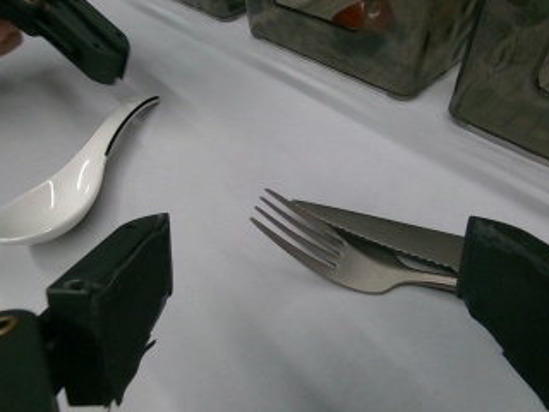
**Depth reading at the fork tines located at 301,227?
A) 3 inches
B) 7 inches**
B)

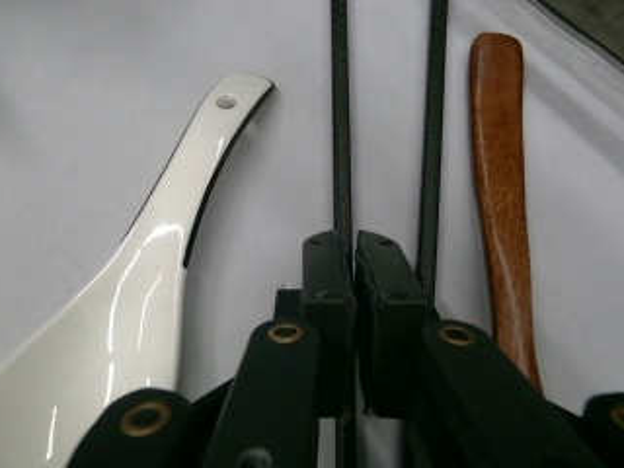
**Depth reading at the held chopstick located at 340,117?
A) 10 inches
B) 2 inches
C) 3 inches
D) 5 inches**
D)

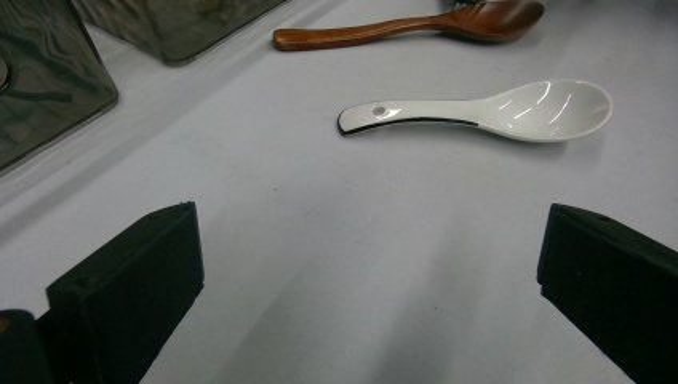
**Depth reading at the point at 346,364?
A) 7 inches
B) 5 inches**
B)

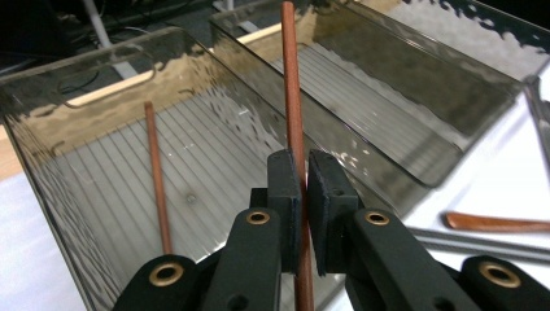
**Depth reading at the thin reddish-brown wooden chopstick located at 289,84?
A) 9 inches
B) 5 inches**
B)

